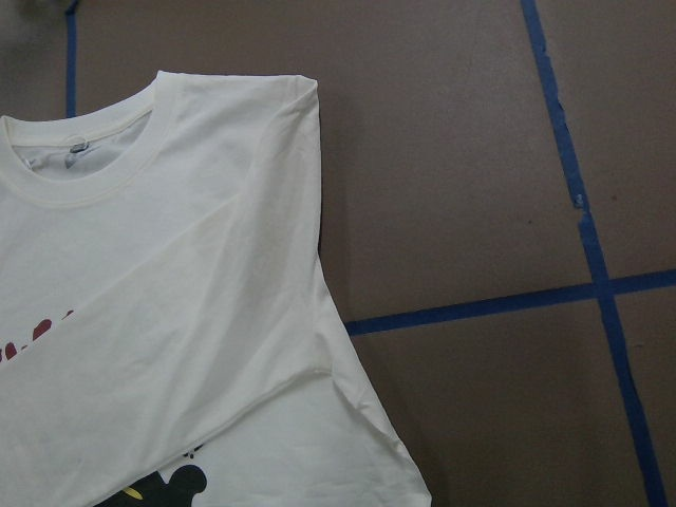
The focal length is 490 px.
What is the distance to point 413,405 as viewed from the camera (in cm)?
32.2

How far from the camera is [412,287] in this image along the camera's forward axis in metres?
0.340

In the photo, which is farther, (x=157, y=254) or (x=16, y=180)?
(x=16, y=180)

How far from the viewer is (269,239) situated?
36.7 centimetres

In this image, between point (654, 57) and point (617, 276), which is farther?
point (654, 57)

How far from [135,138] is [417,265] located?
0.874 feet

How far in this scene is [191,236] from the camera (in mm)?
386

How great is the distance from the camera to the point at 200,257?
379 mm

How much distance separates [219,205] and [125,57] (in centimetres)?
18.2

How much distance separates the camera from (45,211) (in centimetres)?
42.7

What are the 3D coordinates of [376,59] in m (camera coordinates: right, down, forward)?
(0.029, -0.152, 0.386)

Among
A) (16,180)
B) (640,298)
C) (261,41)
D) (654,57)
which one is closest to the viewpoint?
(640,298)

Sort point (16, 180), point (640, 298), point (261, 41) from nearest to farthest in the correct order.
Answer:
point (640, 298), point (261, 41), point (16, 180)

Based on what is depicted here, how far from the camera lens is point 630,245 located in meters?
0.313

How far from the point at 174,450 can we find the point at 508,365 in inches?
9.36

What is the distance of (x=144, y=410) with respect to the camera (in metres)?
0.359

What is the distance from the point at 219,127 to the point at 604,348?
327 mm

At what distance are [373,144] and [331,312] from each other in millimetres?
132

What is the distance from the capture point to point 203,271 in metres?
0.375

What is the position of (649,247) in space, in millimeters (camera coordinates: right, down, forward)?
(197, -3, 310)

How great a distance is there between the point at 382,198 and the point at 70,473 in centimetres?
31.1

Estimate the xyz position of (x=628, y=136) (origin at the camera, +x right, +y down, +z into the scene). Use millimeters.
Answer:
(195, -77, 327)

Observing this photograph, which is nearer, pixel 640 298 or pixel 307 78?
pixel 640 298
